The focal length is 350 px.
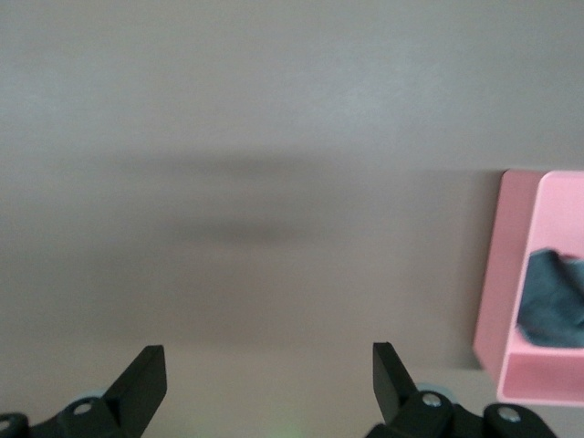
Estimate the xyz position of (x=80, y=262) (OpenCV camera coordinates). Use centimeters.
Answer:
(-34.7, 6.8, 56.9)

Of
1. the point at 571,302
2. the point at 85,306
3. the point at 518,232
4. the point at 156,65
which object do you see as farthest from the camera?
the point at 85,306

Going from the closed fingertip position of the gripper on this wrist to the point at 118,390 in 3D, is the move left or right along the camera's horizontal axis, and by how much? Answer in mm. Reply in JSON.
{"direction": "left", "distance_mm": 47}

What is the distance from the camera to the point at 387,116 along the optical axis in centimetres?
49.6

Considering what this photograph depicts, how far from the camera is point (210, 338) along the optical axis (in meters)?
0.60

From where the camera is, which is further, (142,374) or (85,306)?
(85,306)

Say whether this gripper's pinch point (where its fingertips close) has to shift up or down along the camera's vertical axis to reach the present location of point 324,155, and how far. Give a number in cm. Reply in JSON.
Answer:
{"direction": "up", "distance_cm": 15.4}

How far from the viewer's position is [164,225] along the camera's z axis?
54.9 centimetres

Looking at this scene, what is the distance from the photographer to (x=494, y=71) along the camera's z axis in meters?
0.48

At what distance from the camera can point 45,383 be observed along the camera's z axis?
2.077ft

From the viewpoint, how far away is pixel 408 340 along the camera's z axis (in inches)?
22.95

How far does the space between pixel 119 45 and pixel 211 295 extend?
391mm

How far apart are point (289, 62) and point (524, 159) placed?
36.1 centimetres

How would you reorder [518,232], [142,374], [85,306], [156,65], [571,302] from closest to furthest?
[142,374]
[518,232]
[156,65]
[571,302]
[85,306]

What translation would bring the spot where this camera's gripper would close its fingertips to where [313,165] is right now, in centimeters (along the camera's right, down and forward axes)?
(3.9, -14.0, 35.4)

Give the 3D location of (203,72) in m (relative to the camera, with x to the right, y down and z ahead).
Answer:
(-0.127, -0.207, 0.491)

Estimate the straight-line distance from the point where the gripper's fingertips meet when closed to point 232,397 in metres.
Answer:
0.54

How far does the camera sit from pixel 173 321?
58.9cm

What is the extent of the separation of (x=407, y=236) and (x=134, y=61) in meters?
0.47

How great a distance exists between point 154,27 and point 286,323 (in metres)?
0.48

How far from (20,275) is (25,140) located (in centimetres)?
22.3

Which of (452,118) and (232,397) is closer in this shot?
(452,118)

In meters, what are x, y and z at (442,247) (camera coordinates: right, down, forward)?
(0.227, 0.042, 0.541)

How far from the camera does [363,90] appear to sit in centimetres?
48.9

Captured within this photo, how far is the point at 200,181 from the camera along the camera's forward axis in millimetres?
529

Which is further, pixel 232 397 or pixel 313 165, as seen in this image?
pixel 232 397

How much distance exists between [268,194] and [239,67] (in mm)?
183
